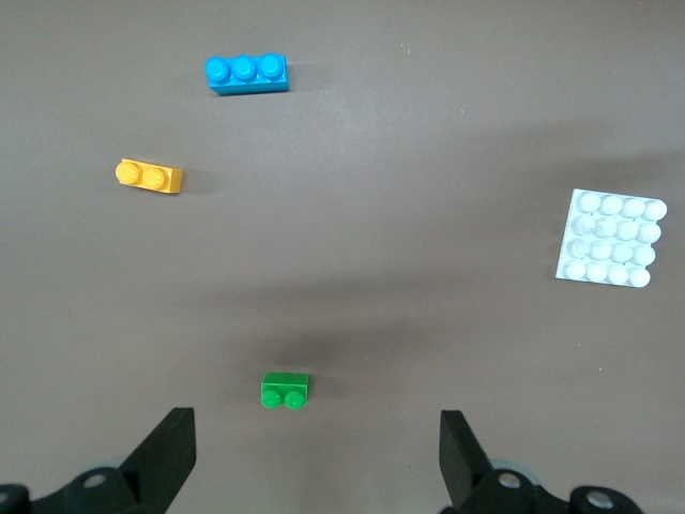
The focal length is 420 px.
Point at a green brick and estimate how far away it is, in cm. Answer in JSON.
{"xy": [286, 390], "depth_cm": 56.3}
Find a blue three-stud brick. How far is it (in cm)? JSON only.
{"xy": [243, 74], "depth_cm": 48.1}
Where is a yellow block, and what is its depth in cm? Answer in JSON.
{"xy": [136, 174], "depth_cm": 50.1}
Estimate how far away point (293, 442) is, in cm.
62.1
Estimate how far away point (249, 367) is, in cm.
59.8
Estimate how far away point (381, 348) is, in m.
0.600
